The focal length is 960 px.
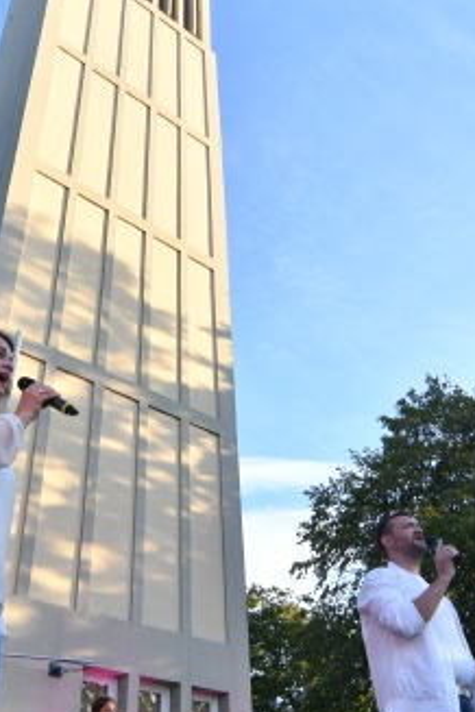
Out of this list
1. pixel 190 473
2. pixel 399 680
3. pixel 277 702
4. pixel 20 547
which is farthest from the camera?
pixel 277 702

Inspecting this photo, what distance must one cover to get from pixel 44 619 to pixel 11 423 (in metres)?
11.5

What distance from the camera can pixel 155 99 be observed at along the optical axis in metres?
20.4

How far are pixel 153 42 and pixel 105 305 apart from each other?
745 centimetres

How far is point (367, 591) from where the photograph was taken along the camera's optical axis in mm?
4150

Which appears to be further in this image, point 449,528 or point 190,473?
point 449,528

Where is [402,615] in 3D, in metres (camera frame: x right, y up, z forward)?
(0.68, -1.07, 3.95)

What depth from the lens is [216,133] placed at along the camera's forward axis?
21.5 meters

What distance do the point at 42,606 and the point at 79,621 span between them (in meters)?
0.67

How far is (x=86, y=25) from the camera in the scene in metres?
19.7

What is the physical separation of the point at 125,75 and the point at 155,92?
33.1 inches

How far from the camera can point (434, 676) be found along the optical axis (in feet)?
12.7

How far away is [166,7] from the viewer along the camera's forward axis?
2237cm

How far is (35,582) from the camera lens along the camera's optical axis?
13.7 m

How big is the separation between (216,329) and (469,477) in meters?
7.70

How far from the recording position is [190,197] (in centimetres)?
1996

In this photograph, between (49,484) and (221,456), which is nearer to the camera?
(49,484)

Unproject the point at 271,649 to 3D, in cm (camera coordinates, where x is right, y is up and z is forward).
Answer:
(114, -993, 3196)

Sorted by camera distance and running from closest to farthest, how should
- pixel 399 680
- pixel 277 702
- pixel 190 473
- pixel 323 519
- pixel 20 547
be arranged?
pixel 399 680 < pixel 20 547 < pixel 190 473 < pixel 323 519 < pixel 277 702

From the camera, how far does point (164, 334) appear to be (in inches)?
700

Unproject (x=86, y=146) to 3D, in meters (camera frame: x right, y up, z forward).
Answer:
(-2.87, 3.93, 18.16)

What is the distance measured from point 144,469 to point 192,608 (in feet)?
8.03

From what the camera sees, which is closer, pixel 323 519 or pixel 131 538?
pixel 131 538
